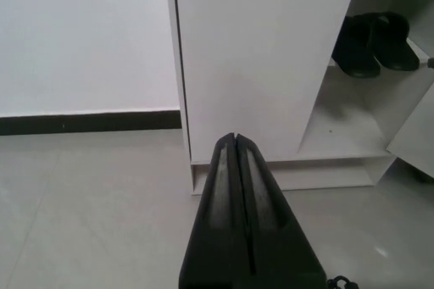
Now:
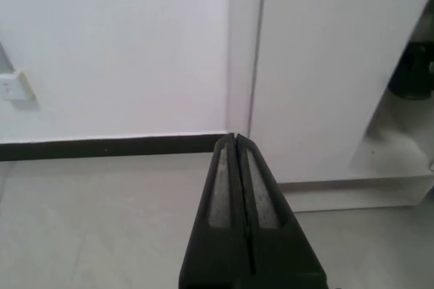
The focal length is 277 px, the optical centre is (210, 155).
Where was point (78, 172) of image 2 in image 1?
[33, 149]
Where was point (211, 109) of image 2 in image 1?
[166, 84]
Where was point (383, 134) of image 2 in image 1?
[345, 112]
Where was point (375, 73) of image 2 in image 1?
[313, 46]
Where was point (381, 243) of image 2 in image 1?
[334, 224]
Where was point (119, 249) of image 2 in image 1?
[67, 227]
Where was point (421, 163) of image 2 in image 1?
[379, 143]
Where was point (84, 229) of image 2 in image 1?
[34, 207]
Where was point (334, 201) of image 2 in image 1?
[291, 180]
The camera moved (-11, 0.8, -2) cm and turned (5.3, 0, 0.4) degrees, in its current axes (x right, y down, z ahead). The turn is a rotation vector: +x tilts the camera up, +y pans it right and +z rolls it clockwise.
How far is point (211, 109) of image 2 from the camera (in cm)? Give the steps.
In image 1: (166, 84)
Lens distortion: small
Without the rotation = (166, 84) rotated by (-5.3, 0, -0.4) degrees = (166, 111)
Disparity in x = 166 - 211 = -45 px
Pixels from centre = 166 - 210 = -44 px
Depth = (focal length · move right - pixels from centre · move ahead) / disparity = (277 · (-11) - (-44) · (-2)) / (-45) = (-3047 - 88) / (-45) = -3135 / (-45) = 69.7 cm
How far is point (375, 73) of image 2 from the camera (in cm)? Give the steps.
In image 1: (313, 46)
Lens distortion: too large to triangulate
Estimated depth ≈ 41.4 cm
